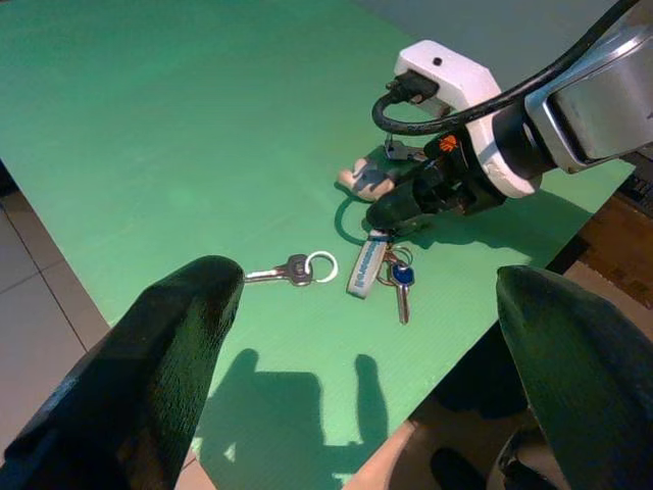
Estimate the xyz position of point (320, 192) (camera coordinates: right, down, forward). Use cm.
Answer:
(-0.7, -4.6, 34.2)

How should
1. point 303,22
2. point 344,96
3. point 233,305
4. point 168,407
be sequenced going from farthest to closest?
point 303,22 → point 344,96 → point 233,305 → point 168,407

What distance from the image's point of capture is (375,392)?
25.7 cm

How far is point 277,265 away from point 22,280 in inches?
32.83

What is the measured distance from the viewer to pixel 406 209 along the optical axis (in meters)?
0.281

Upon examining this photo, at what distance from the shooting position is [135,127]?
0.367m

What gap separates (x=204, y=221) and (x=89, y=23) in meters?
0.328

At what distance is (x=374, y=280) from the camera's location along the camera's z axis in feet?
0.990

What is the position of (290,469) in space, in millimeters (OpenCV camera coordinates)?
(-21, 121, 227)

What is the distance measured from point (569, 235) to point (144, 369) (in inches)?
14.51

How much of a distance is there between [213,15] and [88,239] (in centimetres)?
34.7

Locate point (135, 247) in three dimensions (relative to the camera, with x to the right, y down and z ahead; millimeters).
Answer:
(-138, -1, 293)

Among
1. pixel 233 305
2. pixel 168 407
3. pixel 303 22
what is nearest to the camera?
pixel 168 407

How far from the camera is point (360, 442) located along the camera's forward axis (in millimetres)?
239

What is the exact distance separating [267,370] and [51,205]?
0.679 feet

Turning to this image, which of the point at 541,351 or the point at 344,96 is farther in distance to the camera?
the point at 344,96

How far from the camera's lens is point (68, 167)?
33.0 centimetres

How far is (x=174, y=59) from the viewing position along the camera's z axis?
0.436 m

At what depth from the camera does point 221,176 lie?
0.342 m

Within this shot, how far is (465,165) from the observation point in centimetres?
24.3

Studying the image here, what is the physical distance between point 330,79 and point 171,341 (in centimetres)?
42.4

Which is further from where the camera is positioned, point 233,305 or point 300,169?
point 300,169
